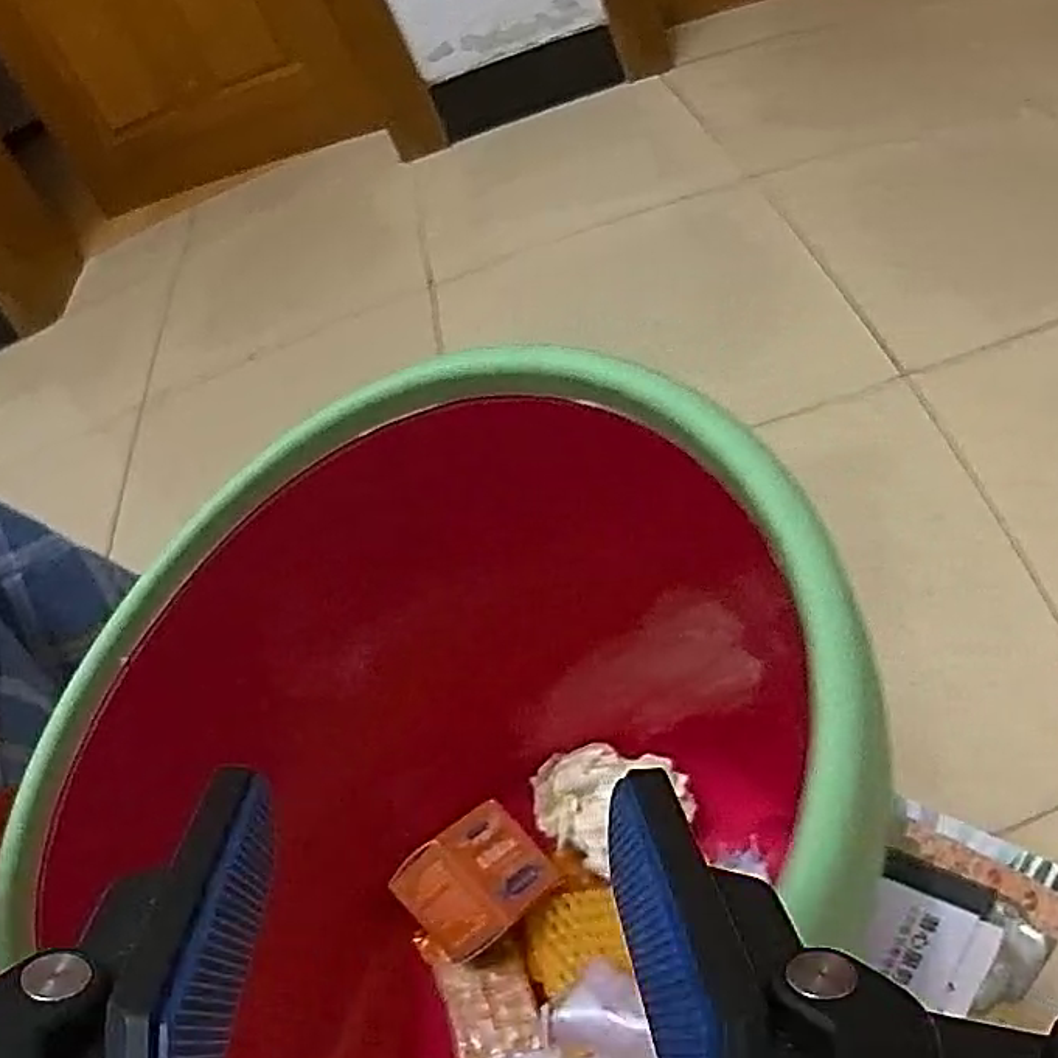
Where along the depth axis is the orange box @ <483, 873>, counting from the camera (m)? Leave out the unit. 0.384
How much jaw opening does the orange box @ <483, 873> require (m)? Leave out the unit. 0.062
